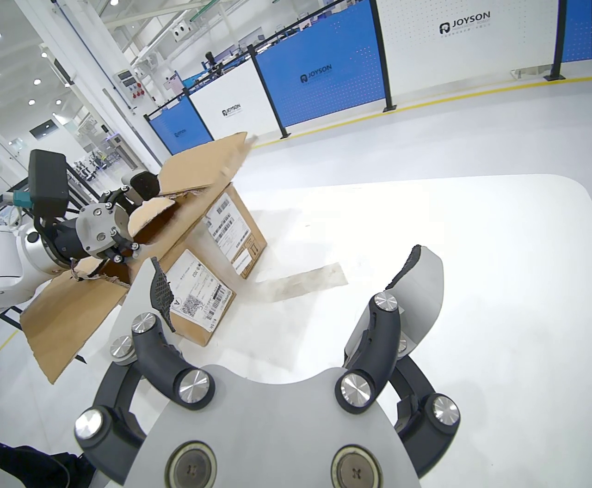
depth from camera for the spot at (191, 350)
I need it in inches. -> 14.3 in
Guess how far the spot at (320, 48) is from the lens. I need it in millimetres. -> 2378 mm
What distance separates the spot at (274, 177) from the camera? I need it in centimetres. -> 249.6 cm
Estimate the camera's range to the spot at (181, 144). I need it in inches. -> 174.6 in
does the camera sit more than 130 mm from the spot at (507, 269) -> yes
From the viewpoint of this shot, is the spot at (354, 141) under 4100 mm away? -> yes
